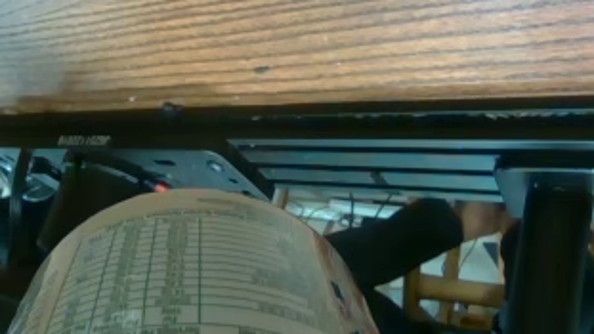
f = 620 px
Is the tan printed label at column 176, row 294 out past 7 inches from the camera? (Y/N)
Answer: N.
Give the depth of the spot at column 451, row 77 relative to the camera. Answer in inches. No need to be exact.
Answer: 10 inches.
Does the spot at column 197, row 275 sit beyond the 6.7 inches mark from the camera? (Y/N)
Answer: N.
For this image, is the spot at column 201, row 104 less than 8 inches away from the camera? (Y/N)
Answer: N.
In terms of distance to the camera, which is greater: the spot at column 20, row 115 or the spot at column 445, row 83?
Answer: The spot at column 20, row 115.
Check whether the distance from the camera to the spot at column 279, row 157 exceeds 25 inches. (Y/N)
Answer: N.
Let me check the distance from the spot at column 451, row 77 to the tan printed label at column 176, row 294. Answer in inches. No need to be exact.
Answer: 8 inches.
